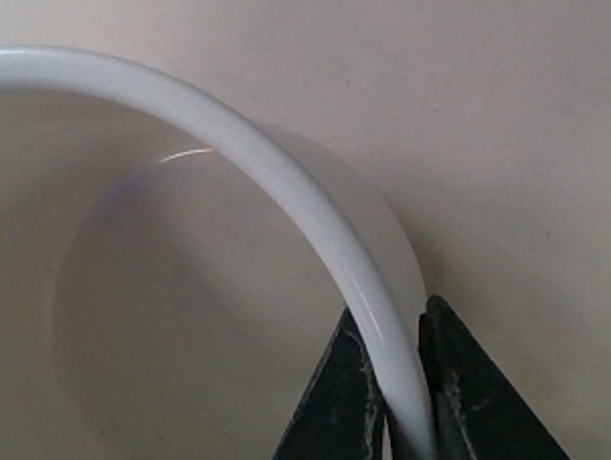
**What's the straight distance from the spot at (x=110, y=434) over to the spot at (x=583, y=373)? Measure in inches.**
around 4.0 inches

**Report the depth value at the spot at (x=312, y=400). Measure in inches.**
around 3.3 inches

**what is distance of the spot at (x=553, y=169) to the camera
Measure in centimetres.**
around 17.2 centimetres

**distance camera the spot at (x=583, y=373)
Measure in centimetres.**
around 17.1 centimetres

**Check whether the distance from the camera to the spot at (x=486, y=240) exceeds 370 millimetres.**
no

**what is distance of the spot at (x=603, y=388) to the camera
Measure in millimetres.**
around 171 millimetres

